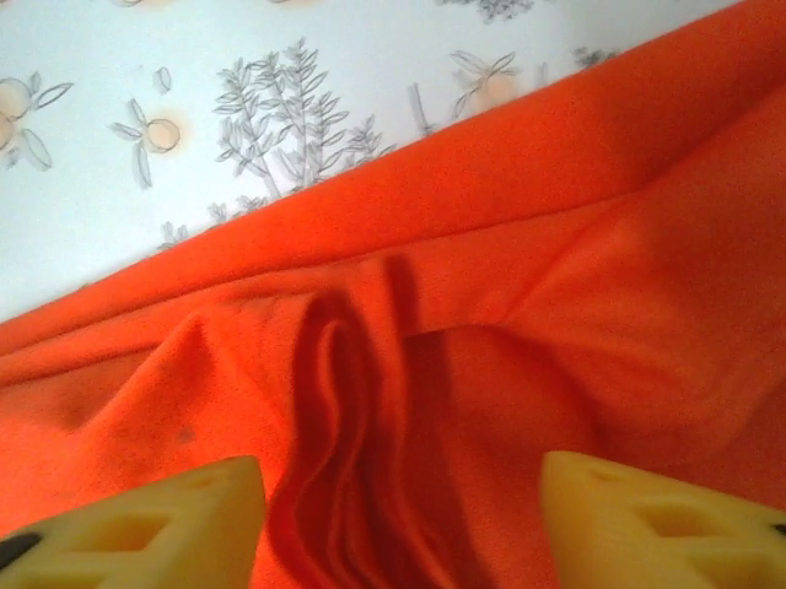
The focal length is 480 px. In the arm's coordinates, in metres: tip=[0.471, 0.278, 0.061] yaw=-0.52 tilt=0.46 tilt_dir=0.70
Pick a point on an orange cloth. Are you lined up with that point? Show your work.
Orange cloth: at (555, 275)
Spot straight below the gripper: (388, 447)
Gap right in the image ~ 0.041 m
Gap up in the image ~ 0.039 m
Image right, in the arm's axes = (cos(yaw), sin(yaw)) = (cos(-0.52), sin(-0.52)) = (0.868, -0.497)
Image up, in the arm's axes = (-sin(yaw), cos(yaw)) = (0.497, 0.868)
Move = gap right * image right + gap up * image up = 0.041 * (0.868, -0.497) + 0.039 * (0.497, 0.868) = (0.055, 0.013) m
New position = tip + move = (0.471, 0.278) + (0.055, 0.013) = (0.526, 0.291) m
Distance to move = sqrt(0.055**2 + 0.013**2) = 0.057 m
Lined up (within 0.02 m)? 0.057 >= 0.02, so no
